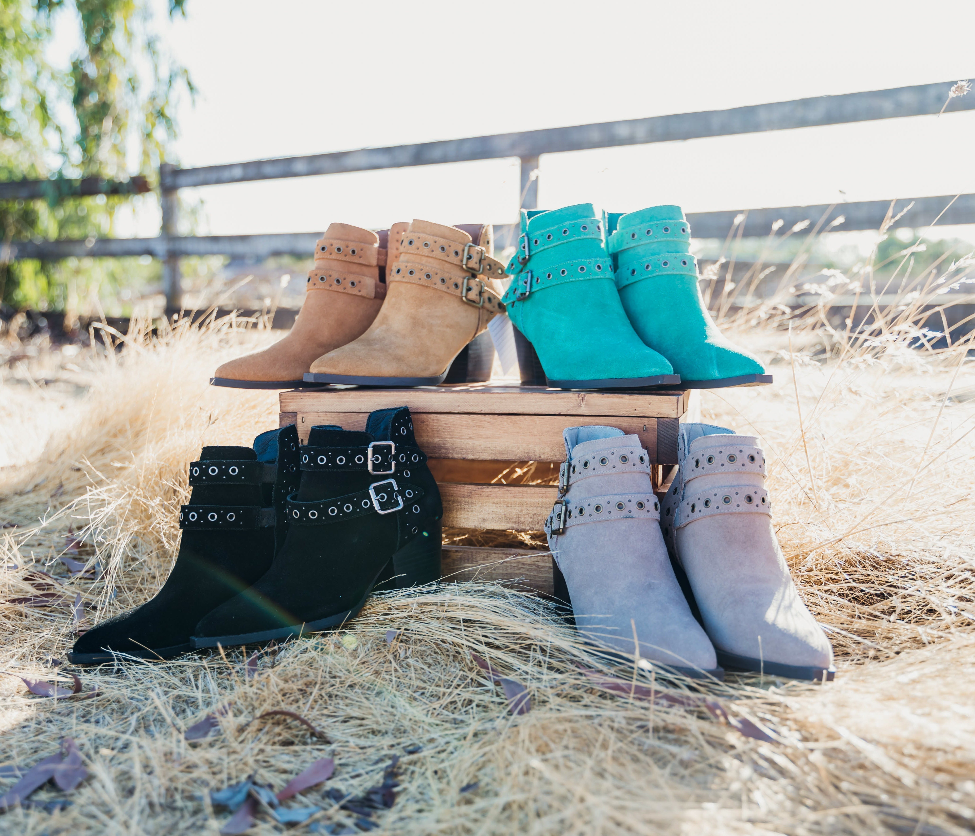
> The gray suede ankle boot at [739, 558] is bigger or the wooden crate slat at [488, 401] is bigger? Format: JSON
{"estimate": "wooden crate slat"}
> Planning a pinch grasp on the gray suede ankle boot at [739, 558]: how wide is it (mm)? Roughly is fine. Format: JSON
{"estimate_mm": 83}
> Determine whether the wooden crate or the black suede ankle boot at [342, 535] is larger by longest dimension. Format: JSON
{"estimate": "wooden crate"}
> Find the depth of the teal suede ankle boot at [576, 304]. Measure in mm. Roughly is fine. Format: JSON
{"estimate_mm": 850}
